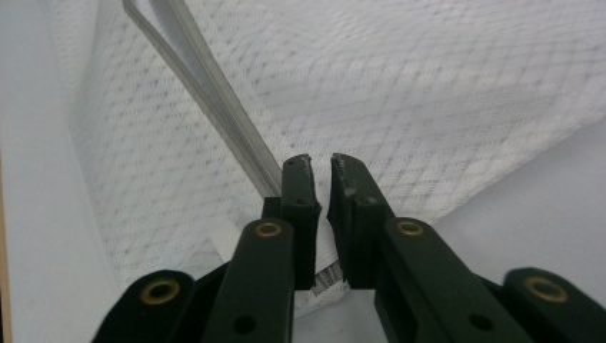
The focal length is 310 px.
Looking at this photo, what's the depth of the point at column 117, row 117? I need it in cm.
Roughly 14.7 cm
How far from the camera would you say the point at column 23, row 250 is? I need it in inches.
Roughly 5.7 in
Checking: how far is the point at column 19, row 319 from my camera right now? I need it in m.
Roughly 0.132 m
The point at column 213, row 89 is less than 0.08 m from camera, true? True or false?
False
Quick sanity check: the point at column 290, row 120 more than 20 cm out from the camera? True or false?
False
